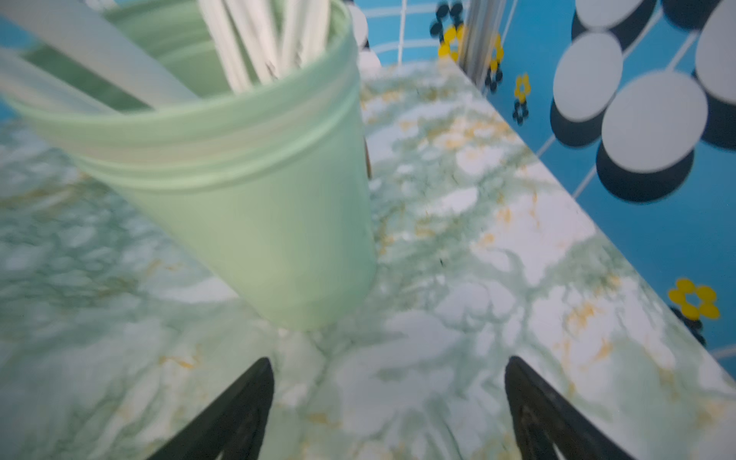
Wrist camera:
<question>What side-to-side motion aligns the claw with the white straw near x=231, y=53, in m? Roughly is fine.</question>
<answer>left by 0.07</answer>
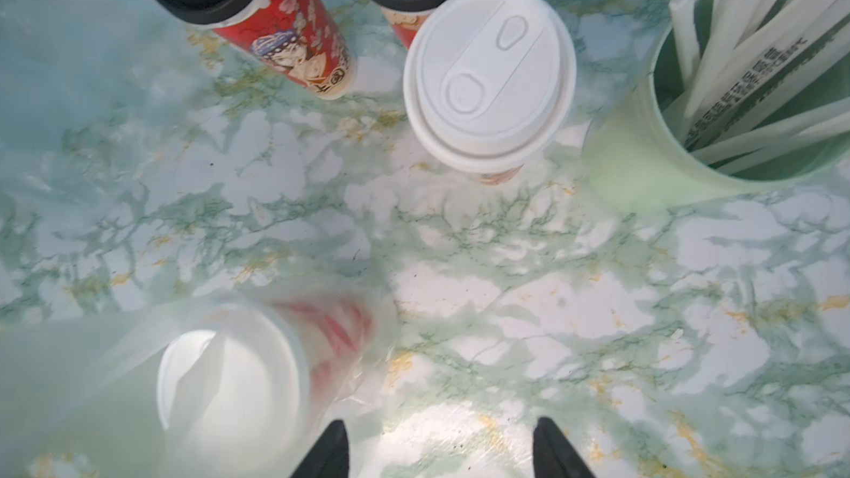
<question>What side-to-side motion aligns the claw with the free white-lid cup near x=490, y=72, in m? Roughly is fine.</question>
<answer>right by 0.03</answer>
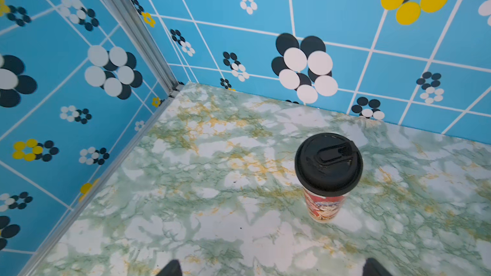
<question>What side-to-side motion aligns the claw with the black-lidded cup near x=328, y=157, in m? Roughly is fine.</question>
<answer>right by 0.08</answer>
